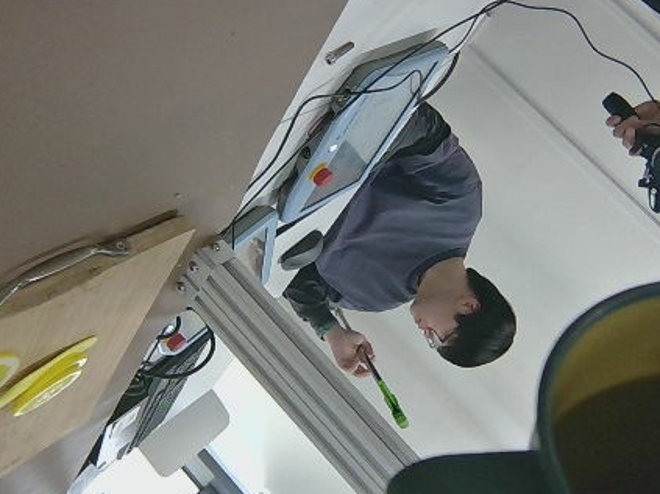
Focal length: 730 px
[request] Work out how far the spot at (478,334) is from the camera's viewpoint. (Unit: inches)
[reply] 68.3 inches
[request] Does the spot at (125,419) fall at a range of less than 20 inches from the camera?
[reply] No
[request] Say how far the spot at (311,293) is from the spot at (125,419). (Unit: inches)
[reply] 30.1 inches
[request] So how far away from us is the spot at (178,276) in this picture? (Unit: inches)
[reply] 25.5 inches
[request] Please identify which of the spot at (122,407) and the spot at (576,357) is nearest the camera.
[reply] The spot at (576,357)
[request] I need to know which of the spot at (114,78) and the spot at (311,293) is farther from the camera.
[reply] The spot at (311,293)
[request] Estimate how far the spot at (122,407) lies from the spot at (576,357) in the physical scene. (Unit: inches)
[reply] 41.3 inches
[request] Kindly provide the distance between the spot at (178,276) and the spot at (114,78). (Unit: inches)
[reply] 12.2 inches
